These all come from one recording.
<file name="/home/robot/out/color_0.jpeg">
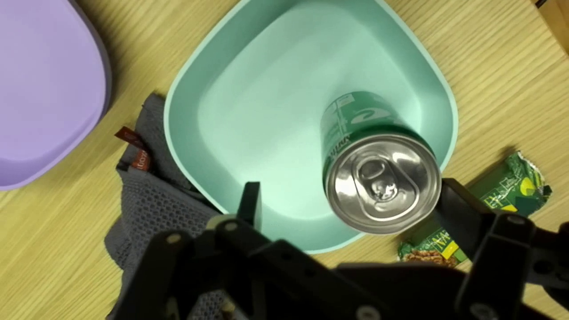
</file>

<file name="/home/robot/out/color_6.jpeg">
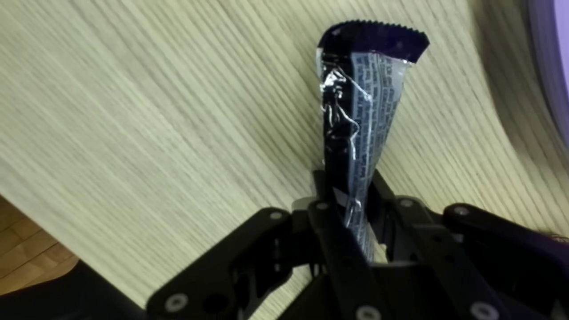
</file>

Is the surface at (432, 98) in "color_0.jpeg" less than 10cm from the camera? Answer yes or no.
No.
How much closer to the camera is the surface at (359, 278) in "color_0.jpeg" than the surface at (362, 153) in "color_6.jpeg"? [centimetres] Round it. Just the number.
5
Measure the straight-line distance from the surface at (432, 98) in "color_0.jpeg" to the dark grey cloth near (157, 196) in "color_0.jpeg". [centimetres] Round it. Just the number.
22
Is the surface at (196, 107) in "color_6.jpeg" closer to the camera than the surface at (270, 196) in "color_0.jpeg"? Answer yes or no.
Yes.
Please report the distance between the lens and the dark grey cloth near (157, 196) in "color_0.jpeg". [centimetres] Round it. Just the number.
26
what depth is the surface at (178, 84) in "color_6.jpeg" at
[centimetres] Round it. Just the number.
16
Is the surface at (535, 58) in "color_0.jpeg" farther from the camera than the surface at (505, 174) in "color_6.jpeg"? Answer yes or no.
Yes.
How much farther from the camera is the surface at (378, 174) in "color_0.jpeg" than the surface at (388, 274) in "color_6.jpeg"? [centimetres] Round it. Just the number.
6
